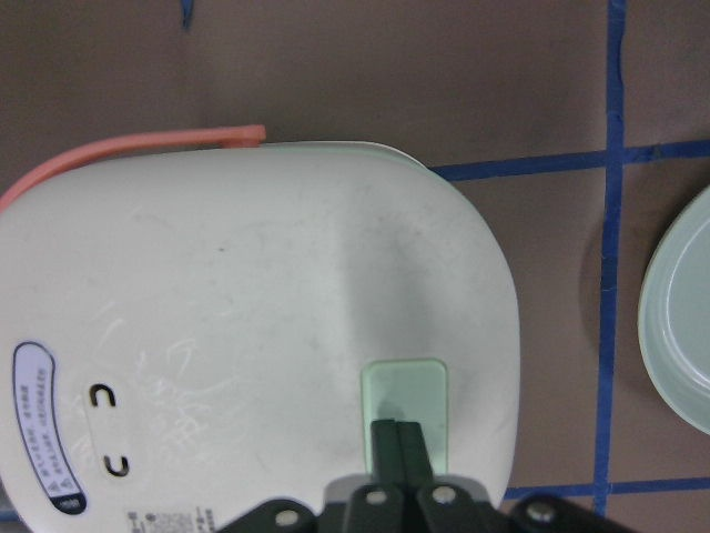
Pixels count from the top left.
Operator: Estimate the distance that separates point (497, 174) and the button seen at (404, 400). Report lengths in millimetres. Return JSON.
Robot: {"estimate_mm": 202}
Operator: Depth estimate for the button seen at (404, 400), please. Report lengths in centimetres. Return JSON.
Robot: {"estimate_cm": 15.4}
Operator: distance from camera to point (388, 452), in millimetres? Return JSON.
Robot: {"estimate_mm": 137}
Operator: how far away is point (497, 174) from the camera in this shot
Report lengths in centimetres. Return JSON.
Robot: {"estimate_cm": 31.7}
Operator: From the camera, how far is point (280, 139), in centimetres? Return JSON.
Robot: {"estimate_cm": 31.8}
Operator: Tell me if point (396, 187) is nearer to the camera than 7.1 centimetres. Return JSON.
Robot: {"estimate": false}
